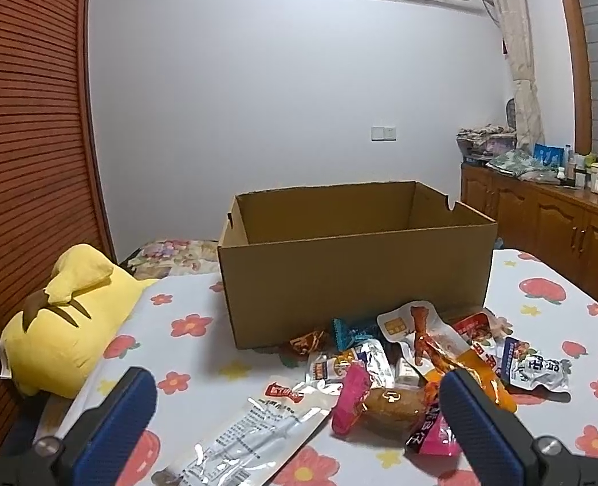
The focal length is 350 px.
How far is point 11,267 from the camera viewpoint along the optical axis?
67.5 cm

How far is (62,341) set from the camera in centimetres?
50.3

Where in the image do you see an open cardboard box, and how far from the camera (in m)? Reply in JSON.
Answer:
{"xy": [354, 263], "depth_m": 0.352}

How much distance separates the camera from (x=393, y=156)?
227.7 centimetres

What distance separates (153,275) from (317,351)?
1.038m

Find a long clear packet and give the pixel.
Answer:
(246, 450)

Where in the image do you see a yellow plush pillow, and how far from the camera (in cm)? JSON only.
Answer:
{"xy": [68, 321], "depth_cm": 55.2}

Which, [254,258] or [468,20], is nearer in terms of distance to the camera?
[254,258]

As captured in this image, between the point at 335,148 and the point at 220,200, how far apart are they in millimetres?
823

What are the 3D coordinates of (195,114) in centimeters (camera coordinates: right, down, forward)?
(-65.2, -82.7, 207.4)

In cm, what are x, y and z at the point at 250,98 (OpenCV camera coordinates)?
(-30.2, -91.1, 207.7)

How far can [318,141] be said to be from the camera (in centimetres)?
220.9

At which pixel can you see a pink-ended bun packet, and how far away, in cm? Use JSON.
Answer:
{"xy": [377, 404], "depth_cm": 25.0}

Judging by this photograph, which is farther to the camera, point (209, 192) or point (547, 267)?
point (209, 192)

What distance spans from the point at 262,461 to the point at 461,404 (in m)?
0.194

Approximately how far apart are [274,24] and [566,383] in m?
2.300

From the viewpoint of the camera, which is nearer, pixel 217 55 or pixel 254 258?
pixel 254 258

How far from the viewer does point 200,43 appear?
192.0cm

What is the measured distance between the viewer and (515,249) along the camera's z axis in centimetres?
177.4

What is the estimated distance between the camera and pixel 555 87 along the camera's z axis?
160.7 cm

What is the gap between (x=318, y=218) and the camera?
1.902 ft
